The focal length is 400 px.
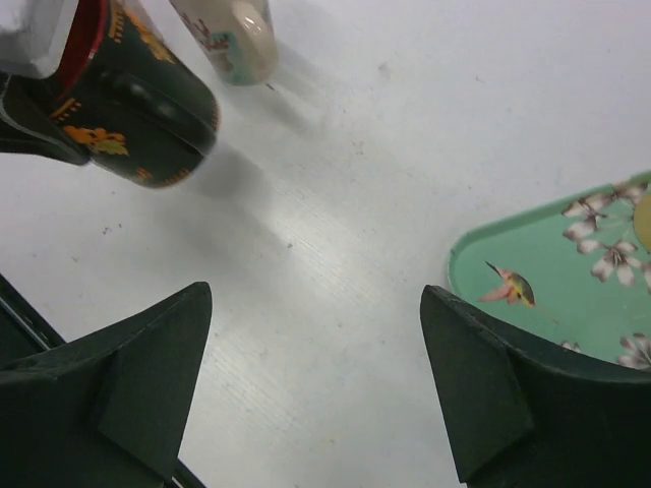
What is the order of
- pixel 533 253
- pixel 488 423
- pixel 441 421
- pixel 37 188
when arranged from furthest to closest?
pixel 37 188 → pixel 533 253 → pixel 441 421 → pixel 488 423

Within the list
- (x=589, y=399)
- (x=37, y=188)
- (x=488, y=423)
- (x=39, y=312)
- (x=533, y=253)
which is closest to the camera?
(x=589, y=399)

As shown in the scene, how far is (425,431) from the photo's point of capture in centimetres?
36.1

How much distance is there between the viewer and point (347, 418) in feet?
1.207

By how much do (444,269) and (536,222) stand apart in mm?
103

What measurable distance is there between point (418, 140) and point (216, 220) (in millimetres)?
228

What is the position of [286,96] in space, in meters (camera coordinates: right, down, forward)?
(-0.041, -0.163, 0.444)

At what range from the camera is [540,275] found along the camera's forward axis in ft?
1.248

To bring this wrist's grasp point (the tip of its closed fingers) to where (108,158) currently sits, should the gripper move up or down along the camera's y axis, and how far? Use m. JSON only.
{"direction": "up", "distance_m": 0.077}

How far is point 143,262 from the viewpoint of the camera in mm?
414

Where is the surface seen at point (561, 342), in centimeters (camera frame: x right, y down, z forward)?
(22.0, 9.2, 36.6)

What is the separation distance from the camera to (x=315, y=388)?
14.79 inches

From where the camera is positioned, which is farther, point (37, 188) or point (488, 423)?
point (37, 188)

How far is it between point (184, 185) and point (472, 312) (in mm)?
380

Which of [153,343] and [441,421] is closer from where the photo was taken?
[153,343]

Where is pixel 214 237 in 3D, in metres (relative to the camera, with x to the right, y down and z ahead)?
(-0.113, -0.005, 0.415)

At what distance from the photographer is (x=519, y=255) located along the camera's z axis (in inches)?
15.19

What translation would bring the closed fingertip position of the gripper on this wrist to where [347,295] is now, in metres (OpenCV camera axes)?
(0.026, 0.033, 0.243)

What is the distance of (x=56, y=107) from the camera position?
0.742ft

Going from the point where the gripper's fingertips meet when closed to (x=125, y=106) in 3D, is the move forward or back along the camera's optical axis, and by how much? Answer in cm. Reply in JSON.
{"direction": "forward", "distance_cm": 9.4}

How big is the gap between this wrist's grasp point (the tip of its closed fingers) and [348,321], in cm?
24.6

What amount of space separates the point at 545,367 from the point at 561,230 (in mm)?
371

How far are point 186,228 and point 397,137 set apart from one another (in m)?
0.241

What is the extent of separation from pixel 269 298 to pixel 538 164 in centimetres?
30.6

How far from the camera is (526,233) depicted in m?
0.390

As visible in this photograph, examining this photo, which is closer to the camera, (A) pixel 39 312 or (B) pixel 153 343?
(B) pixel 153 343

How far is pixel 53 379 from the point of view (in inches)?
2.44
